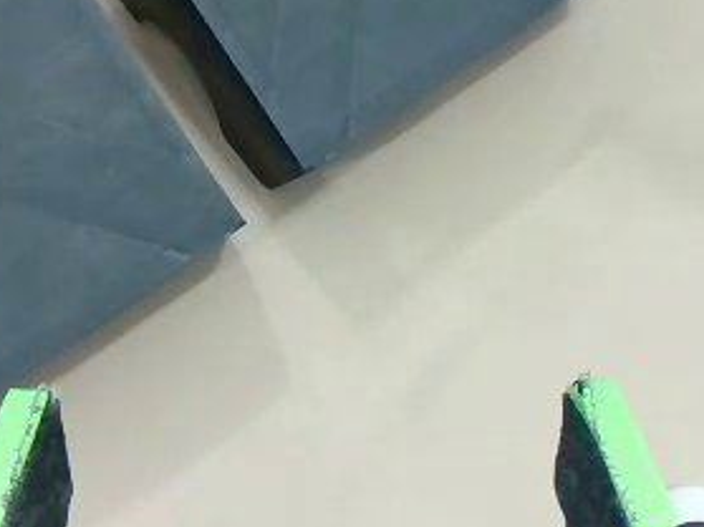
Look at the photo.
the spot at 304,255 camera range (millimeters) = 451
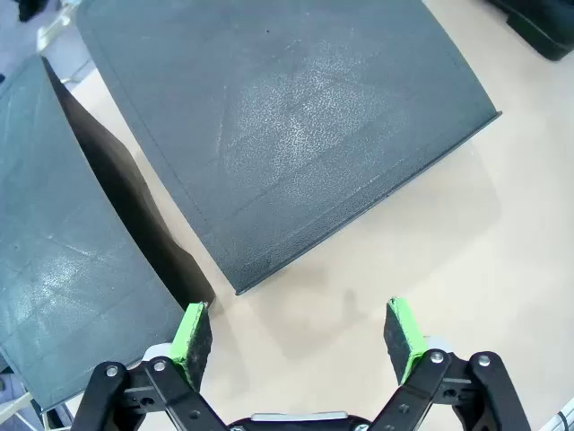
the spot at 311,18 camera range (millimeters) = 179
